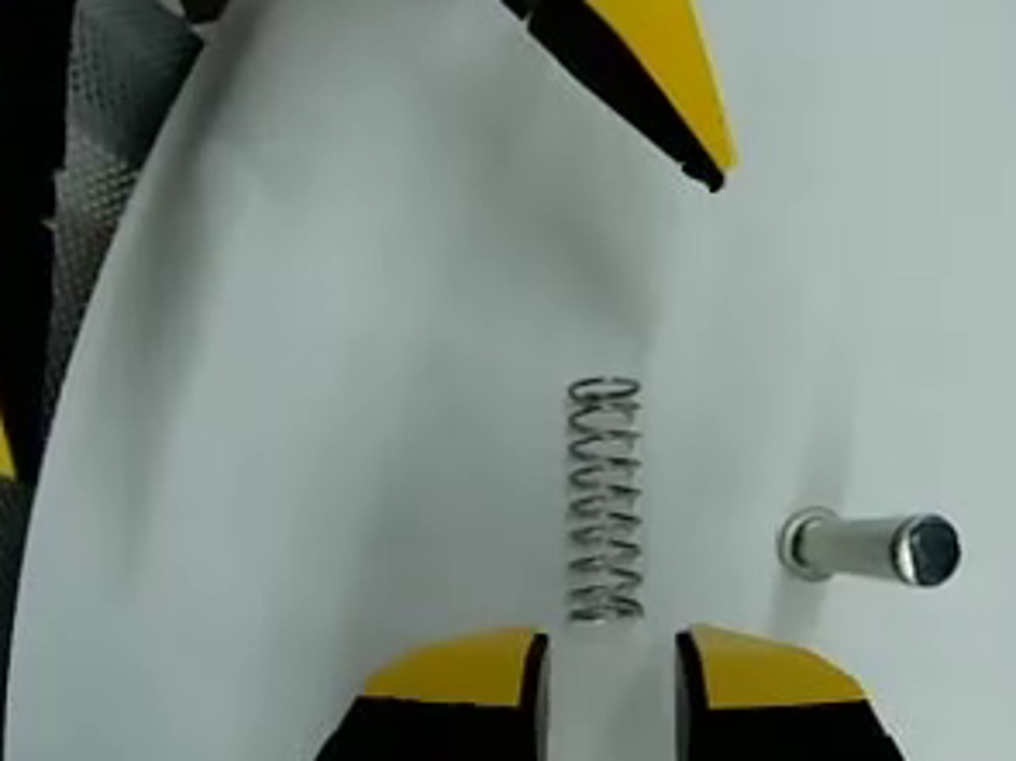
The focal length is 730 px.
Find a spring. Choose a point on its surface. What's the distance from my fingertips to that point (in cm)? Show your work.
Where the fingertips would meet: pixel (607, 655), depth: about 12.5 cm
Spring: pixel (600, 401), depth: about 16.0 cm
Ahead = object depth - fingertip depth = 16.0 - 12.5 = 3.5 cm
Right of the fingertips: about -0.1 cm
Down from the fingertips: about -4.4 cm
Total distance = sqrt(ahead^2 + right^2 + down^2) = sqrt(3.5^2 + (-0.1)^2 + (-4.4)^2) = 5.6 cm
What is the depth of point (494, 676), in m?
0.09
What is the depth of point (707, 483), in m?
0.15
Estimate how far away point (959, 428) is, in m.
0.16
